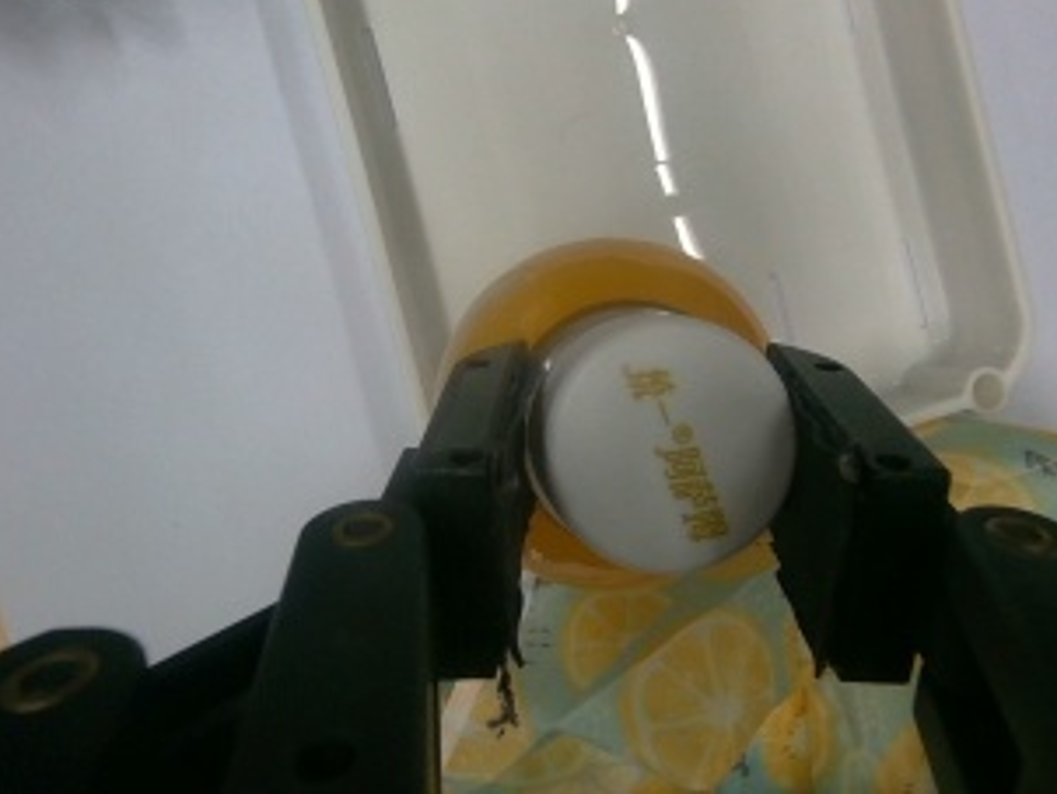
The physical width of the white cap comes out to 31 millimetres.
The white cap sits 91 millimetres from the camera.
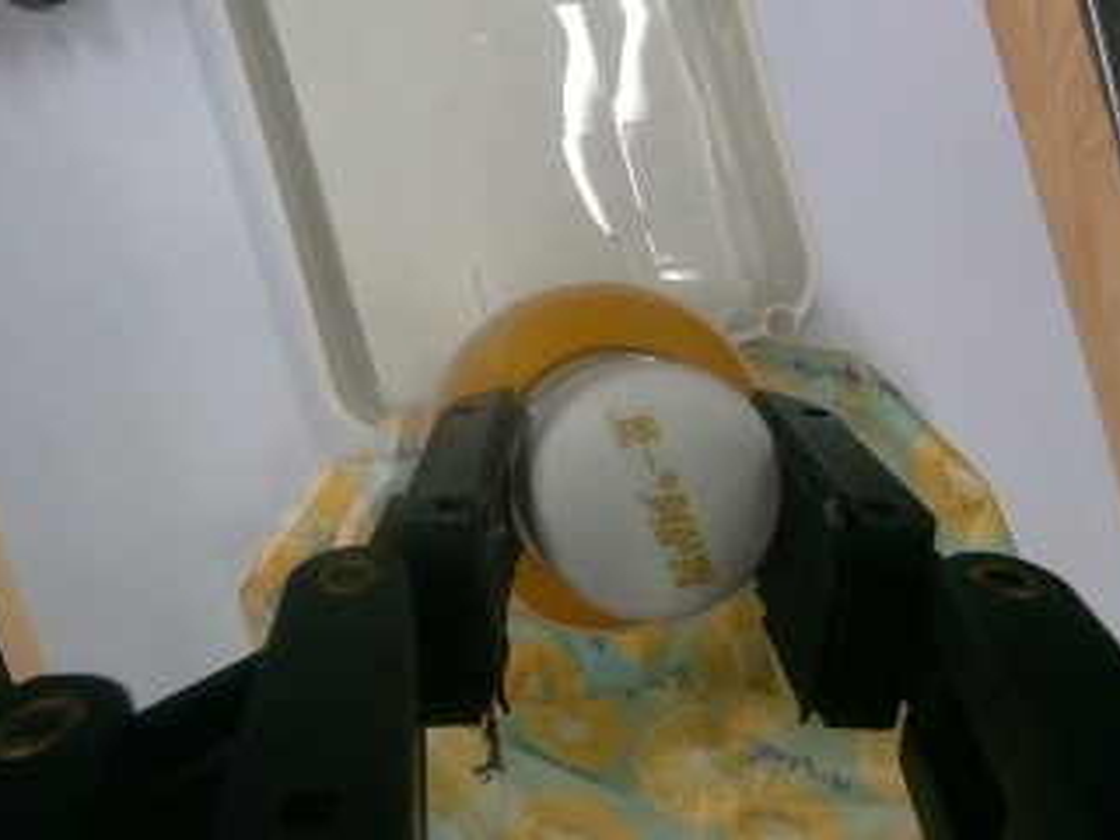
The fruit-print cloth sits 280 millimetres from the camera.
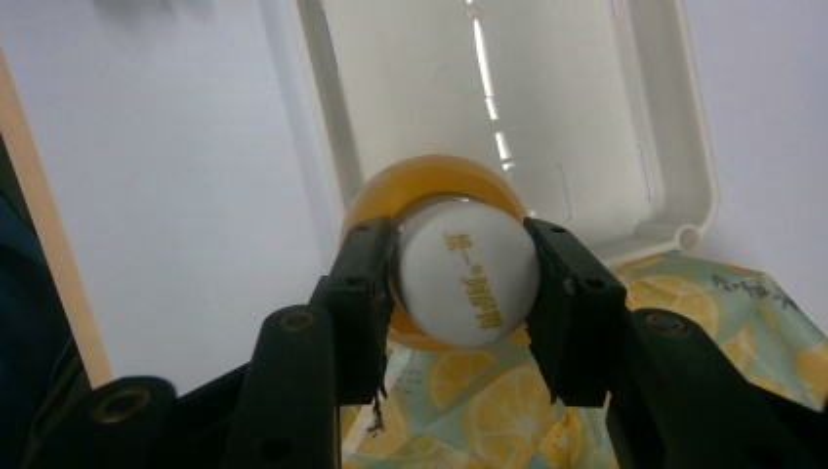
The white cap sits 91 millimetres from the camera.
